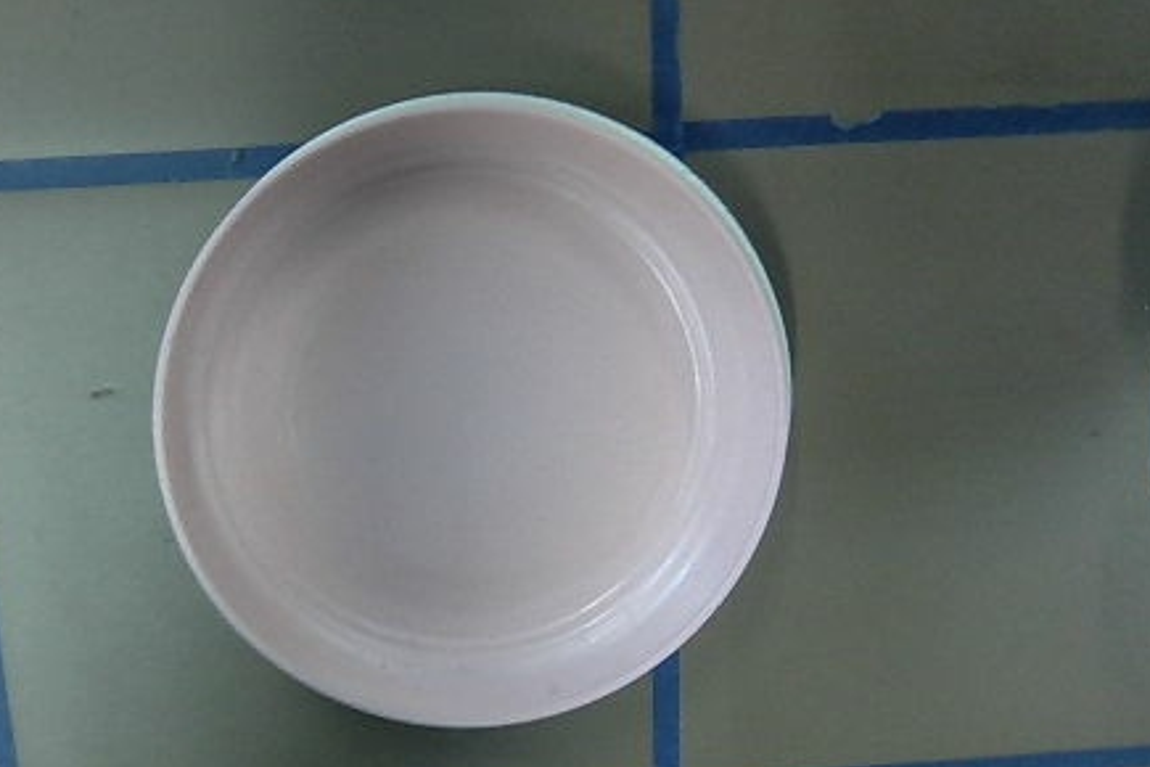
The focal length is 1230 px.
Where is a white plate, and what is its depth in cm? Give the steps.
Pixel: (471, 413)
Edge pixels: (154, 411), (789, 411)
Span in the image = 789 - 154 = 635 px
True span: about 19.9 cm
Depth = focal length * true span / span in the image = 1230 * 19.9 / 635 = 38.5 cm
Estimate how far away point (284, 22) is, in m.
0.377
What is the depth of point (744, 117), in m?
0.391
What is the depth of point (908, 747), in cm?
44.5
